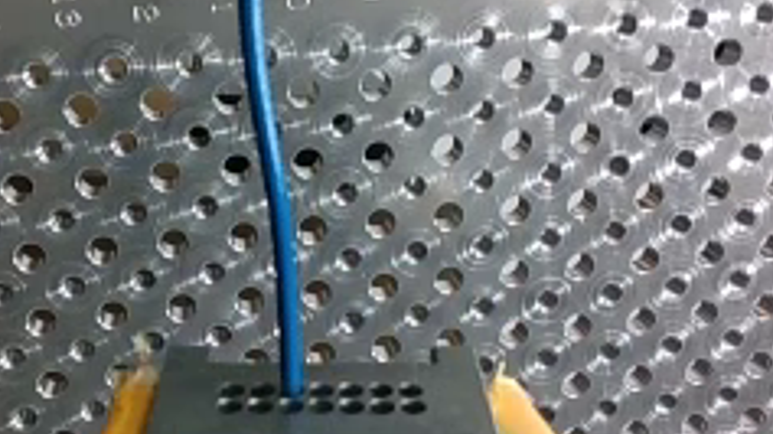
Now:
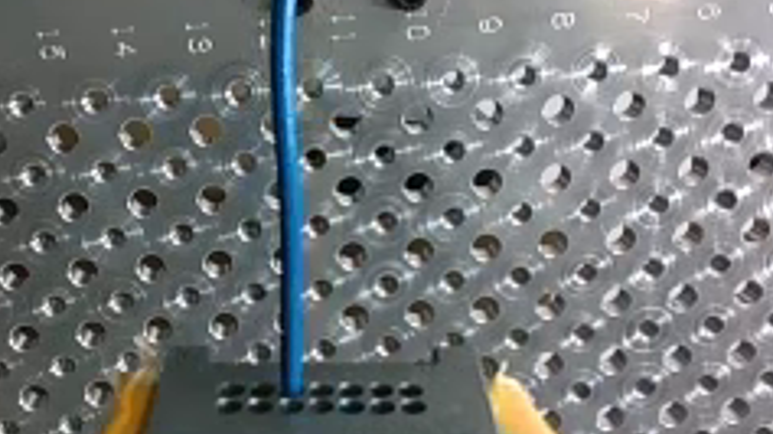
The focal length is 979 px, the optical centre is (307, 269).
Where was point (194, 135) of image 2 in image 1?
[68, 115]
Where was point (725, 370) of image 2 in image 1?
[626, 338]
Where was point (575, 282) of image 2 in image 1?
[473, 255]
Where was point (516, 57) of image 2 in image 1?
[402, 25]
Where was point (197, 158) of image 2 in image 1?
[73, 139]
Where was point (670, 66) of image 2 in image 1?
[557, 31]
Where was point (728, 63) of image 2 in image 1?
[616, 26]
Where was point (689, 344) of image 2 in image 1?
[589, 313]
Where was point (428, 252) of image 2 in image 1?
[323, 230]
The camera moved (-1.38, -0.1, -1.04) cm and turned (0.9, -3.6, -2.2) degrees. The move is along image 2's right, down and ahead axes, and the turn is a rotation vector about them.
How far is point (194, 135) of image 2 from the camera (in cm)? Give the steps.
Match in image 1: (68, 115)
Lens distortion: small
Without the rotation = (68, 115) rotated by (-0.9, 3.6, 2.2) degrees = (138, 125)
Shift in x = 138 - 194 = -56 px
Pixels from centre = 138 - 307 = -169 px
Depth = (focal length * move right - pixels from centre * move ahead) / shift = (979 * (-1.38) - (-169) * (-1.04)) / (-56) = (-1351.02 - 175.76) / (-56) = -1526.78 / (-56) = 27.3 cm
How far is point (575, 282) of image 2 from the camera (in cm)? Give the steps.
Match in image 1: (473, 255)
Lens distortion: small
Without the rotation = (473, 255) rotated by (-0.9, 3.6, 2.2) degrees = (537, 278)
Shift in x = 537 - 575 = -38 px
Pixels from centre = 537 - 307 = 230 px
Depth = (focal length * move right - pixels from centre * move ahead) / shift = (979 * (-1.38) - 230 * (-1.04)) / (-38) = (-1351.02 - (-239.2)) / (-38) = -1111.82 / (-38) = 29.3 cm
